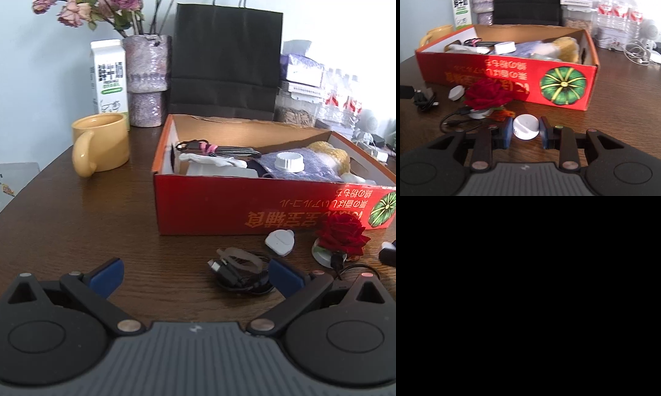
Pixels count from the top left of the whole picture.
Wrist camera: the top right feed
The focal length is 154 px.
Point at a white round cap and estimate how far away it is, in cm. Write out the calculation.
Location: (525, 127)
Endpoints: (526, 113), (526, 140)
Apparent span = 140 − 113 = 27 px
Physical span ≈ 2.5 cm
Depth = focal length × physical span ÷ apparent span = 154 × 2.5 ÷ 27 = 14.3 cm
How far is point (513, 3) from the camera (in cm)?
51.5
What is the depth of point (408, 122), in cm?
18.2
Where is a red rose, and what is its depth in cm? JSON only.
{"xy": [488, 95], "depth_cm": 18.3}
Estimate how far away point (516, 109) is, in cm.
21.3
